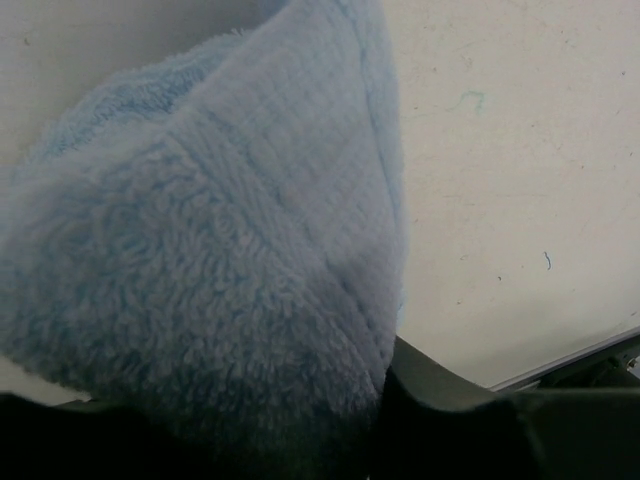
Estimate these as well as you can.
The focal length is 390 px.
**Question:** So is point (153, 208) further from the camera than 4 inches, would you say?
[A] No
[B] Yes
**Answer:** A

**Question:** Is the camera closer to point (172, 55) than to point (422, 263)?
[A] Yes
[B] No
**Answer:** A

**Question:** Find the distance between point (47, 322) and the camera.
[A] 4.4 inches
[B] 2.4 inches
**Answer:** B

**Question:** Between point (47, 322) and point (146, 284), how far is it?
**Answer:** 0.6 inches

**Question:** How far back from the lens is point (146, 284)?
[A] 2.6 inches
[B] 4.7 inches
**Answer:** A

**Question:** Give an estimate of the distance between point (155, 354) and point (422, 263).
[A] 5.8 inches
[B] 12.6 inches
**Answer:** A

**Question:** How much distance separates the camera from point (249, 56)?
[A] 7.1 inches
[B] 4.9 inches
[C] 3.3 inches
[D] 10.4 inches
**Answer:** C

